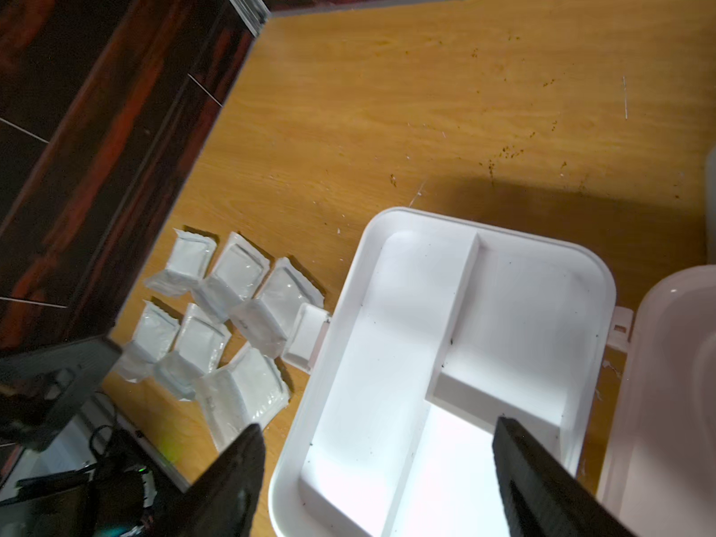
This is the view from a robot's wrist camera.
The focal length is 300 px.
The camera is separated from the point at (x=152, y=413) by 45.3 centimetres.
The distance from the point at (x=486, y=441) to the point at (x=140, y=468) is 45.0 centimetres.
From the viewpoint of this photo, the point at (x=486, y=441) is 17.2 centimetres away.
